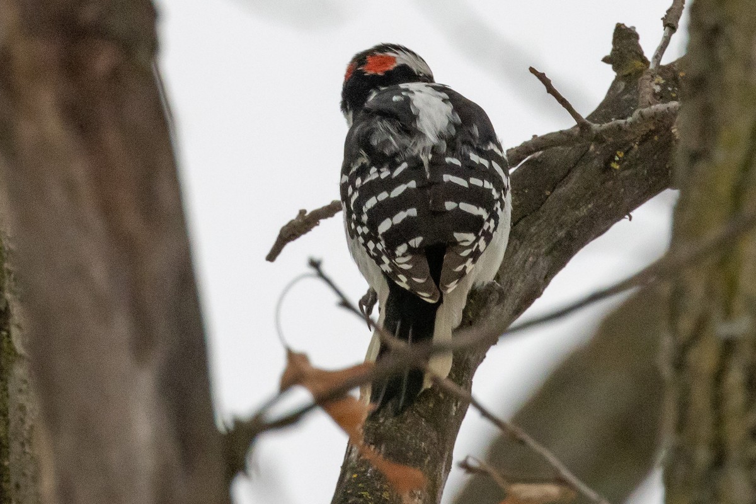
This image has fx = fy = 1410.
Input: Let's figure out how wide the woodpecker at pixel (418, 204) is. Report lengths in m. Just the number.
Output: 0.079
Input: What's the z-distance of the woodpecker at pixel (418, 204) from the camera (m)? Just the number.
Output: 0.655
